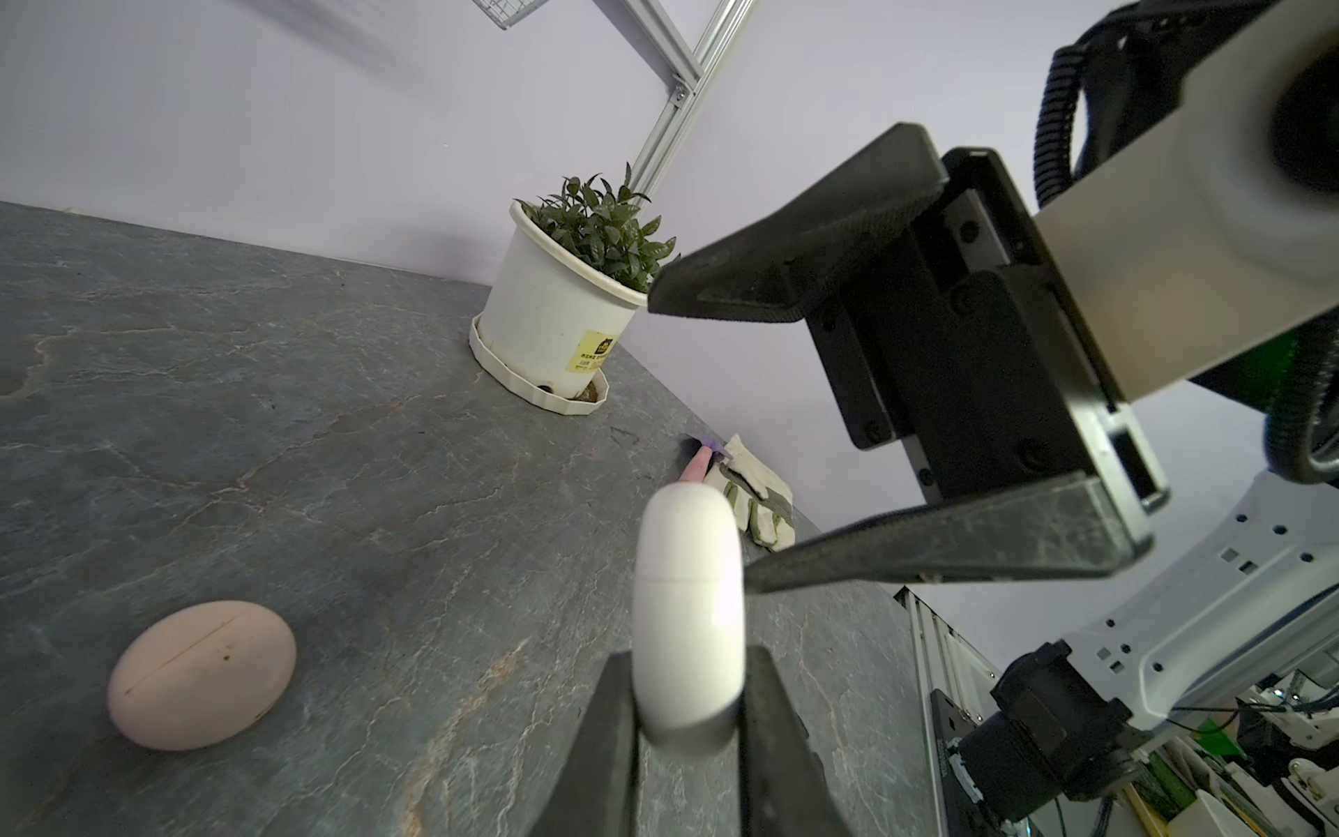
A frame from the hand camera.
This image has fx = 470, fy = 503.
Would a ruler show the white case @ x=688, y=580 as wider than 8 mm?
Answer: Yep
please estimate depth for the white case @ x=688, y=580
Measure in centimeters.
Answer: 8
